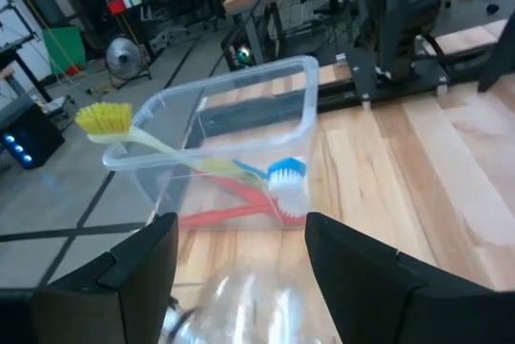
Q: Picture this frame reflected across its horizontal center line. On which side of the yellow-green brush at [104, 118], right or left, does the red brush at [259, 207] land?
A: Right.
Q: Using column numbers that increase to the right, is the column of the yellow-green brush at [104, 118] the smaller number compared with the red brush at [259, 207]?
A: Yes.
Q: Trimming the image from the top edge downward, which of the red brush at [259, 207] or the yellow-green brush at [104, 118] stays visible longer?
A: The red brush.
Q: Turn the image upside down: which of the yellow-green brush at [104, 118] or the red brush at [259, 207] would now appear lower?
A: The yellow-green brush.
